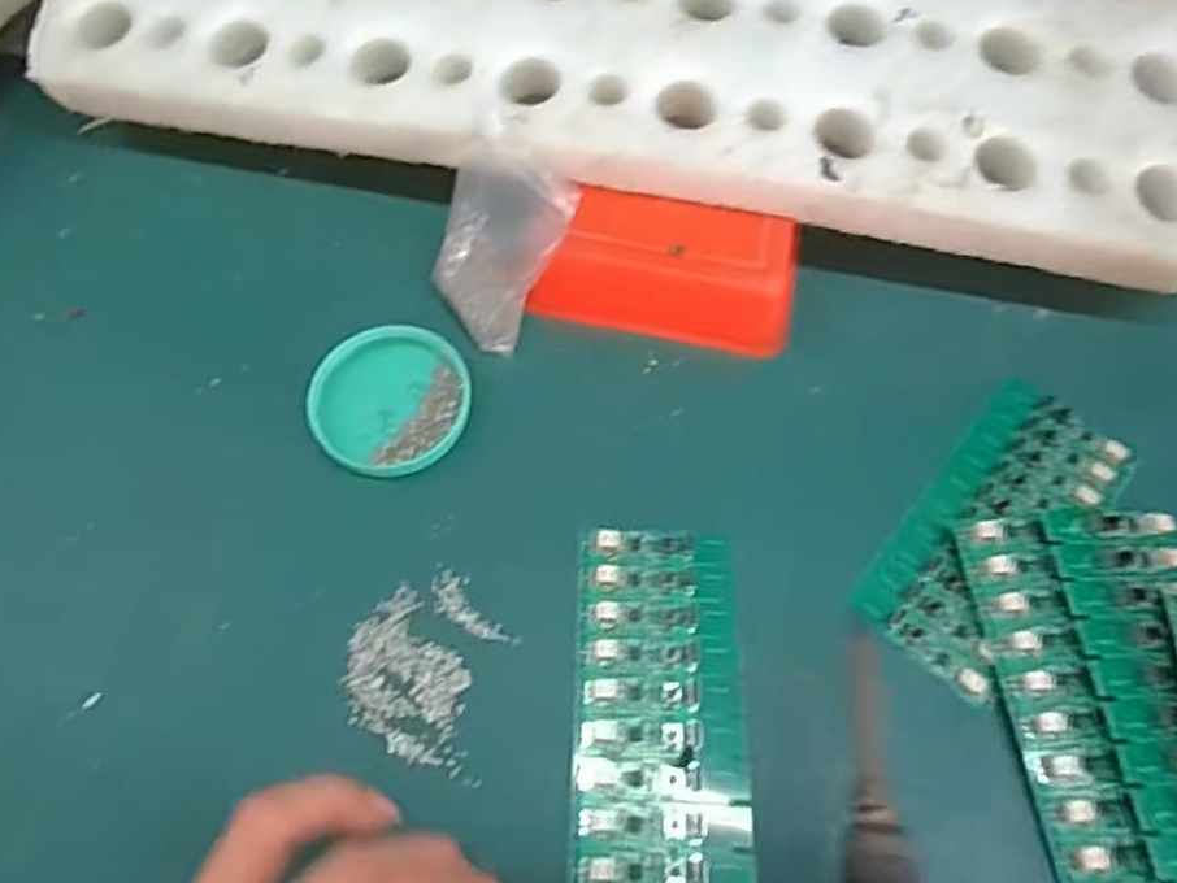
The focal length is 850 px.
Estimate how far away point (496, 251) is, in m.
0.365
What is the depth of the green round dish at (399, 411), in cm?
37.1
